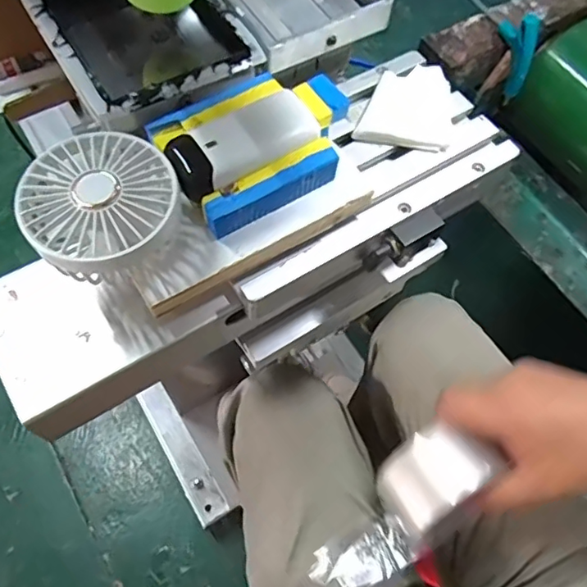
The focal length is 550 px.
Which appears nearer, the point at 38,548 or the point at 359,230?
the point at 359,230

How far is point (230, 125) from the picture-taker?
34.3cm

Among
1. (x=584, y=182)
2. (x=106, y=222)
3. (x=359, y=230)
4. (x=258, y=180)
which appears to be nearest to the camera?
(x=106, y=222)

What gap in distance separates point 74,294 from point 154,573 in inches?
32.51

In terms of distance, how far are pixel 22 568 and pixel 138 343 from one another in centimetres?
88.3

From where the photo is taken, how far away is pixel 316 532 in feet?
1.57

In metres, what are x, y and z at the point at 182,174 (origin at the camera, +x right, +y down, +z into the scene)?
(-0.068, -0.073, 0.335)

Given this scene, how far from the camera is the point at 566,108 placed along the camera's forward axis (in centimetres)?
62.2

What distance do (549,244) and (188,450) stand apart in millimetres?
711

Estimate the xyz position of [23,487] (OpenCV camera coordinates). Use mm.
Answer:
(-523, 375, 1063)

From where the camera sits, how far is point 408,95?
0.43 meters

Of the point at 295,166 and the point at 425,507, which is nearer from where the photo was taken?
the point at 295,166

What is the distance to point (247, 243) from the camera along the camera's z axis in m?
0.35

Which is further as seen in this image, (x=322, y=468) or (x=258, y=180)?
(x=322, y=468)

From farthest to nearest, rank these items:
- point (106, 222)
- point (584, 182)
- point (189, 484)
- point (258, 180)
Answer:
1. point (189, 484)
2. point (584, 182)
3. point (258, 180)
4. point (106, 222)

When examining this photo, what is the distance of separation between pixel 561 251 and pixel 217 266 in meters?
0.47

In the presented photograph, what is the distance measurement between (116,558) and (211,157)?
936mm

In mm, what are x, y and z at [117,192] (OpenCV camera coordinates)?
(-99, -57, 308)

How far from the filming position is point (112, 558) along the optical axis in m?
1.02

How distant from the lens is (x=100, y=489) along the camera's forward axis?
3.491 feet

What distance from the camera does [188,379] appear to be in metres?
0.99

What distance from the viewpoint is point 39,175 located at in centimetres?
31.5

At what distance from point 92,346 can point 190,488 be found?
0.73 metres
